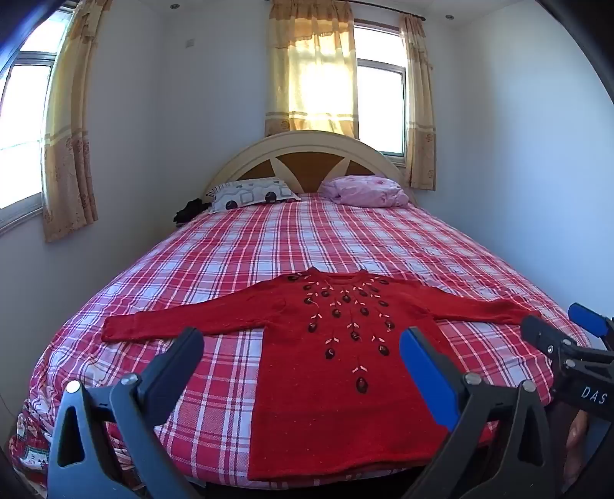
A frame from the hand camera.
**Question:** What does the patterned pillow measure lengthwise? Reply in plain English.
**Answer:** Best guess, 0.523 m.

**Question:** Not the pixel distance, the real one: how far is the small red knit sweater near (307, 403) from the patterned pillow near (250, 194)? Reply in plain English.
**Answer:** About 1.402 m.

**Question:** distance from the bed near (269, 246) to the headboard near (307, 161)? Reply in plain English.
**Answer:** Approximately 1.247 m.

